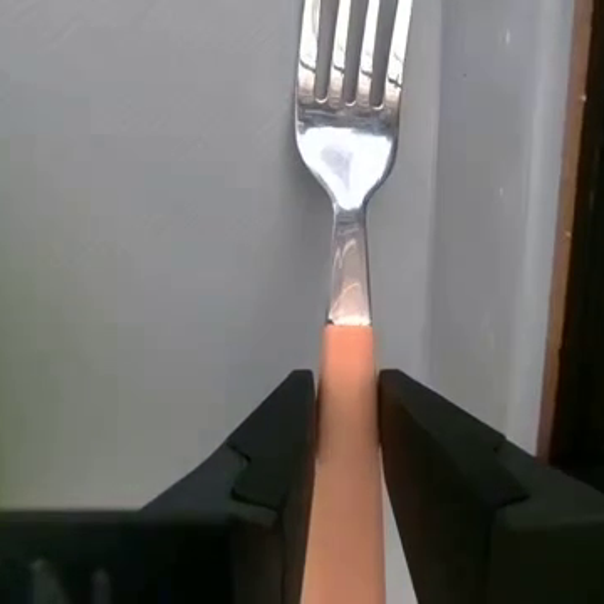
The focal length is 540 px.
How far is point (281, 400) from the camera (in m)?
0.09
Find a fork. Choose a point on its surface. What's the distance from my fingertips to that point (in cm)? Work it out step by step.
Where the fingertips would meet: pixel (355, 391), depth ≈ 10.9 cm
Fork: pixel (344, 124), depth ≈ 11.2 cm
Forward = object depth − fingertip depth = 11.2 − 10.9 = 0.3 cm
Right of the fingertips ≈ -0.2 cm
Down from the fingertips ≈ -5.5 cm
Total distance = √(forward² + right² + down²) = √(0.3² + (-0.2)² + (-5.5)²) = 5.5 cm
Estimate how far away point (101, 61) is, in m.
0.11
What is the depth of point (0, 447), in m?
0.12
